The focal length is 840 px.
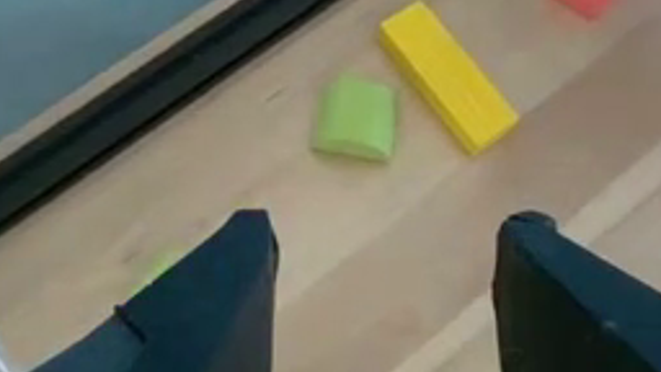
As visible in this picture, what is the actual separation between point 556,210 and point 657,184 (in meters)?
0.048

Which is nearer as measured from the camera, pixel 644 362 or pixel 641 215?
pixel 644 362

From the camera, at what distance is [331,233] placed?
36.0cm

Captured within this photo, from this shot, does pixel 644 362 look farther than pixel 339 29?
No

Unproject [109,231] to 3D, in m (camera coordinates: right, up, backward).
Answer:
(-0.094, -0.019, -0.356)

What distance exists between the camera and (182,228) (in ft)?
1.175

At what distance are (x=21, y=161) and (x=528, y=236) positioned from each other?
300mm

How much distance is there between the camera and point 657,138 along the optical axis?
380mm

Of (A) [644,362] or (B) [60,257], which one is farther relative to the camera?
(B) [60,257]

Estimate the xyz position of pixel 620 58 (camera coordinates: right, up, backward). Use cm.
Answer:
(13.6, 6.0, -39.3)

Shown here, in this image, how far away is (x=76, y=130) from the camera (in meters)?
0.360

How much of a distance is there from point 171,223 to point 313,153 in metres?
0.069

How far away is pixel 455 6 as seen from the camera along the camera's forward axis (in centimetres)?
40.0

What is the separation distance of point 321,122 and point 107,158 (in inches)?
3.76

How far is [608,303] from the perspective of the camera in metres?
0.081

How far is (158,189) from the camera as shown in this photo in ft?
1.193

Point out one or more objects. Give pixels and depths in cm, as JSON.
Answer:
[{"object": "yellow block", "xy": [447, 73], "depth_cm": 37.4}, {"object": "green block", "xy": [355, 117], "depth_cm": 36.3}]

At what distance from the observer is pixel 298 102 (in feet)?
1.246
